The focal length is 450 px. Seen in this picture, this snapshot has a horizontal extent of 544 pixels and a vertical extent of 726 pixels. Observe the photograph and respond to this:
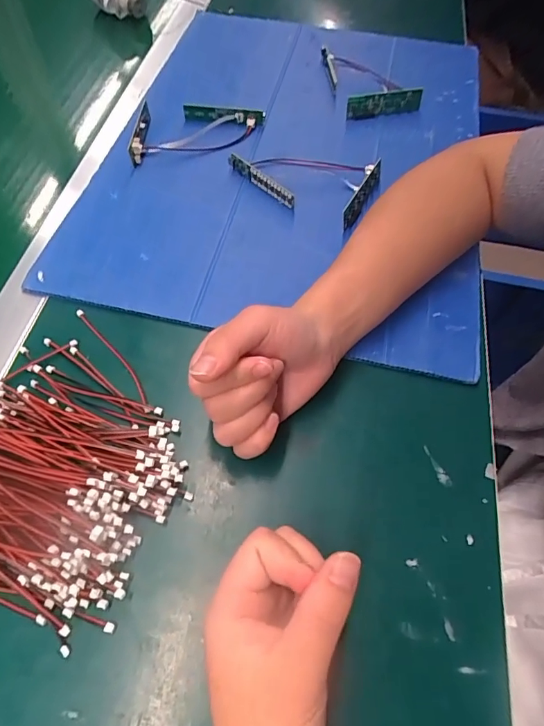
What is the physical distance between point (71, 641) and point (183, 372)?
0.570 ft

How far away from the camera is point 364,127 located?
0.480 metres

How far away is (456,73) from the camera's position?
0.517 m

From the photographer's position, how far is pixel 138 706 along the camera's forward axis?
0.770 ft

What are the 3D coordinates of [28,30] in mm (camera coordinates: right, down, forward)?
(-503, -685, 929)

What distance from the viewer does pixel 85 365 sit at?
0.332 m

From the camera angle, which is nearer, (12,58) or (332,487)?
(332,487)

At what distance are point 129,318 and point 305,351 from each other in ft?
0.515

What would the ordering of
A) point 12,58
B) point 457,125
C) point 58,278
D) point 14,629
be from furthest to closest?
point 12,58
point 457,125
point 58,278
point 14,629

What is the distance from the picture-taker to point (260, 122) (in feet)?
1.519

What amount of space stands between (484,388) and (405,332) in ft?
0.226

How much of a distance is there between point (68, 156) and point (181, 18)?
0.702 metres

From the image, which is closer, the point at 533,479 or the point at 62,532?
the point at 62,532

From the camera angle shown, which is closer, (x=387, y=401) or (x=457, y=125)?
(x=387, y=401)

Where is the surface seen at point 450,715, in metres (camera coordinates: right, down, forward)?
(0.092, 0.183, 0.235)

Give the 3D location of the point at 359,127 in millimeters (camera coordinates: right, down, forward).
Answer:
(93, -250, 481)

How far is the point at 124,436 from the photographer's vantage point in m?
0.294

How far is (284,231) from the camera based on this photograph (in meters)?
0.399

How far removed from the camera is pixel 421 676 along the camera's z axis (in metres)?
0.242

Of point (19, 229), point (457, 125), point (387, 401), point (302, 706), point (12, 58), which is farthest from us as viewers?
point (19, 229)

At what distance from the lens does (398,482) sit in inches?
11.59

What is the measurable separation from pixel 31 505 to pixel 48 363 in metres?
0.112

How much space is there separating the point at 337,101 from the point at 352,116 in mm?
32
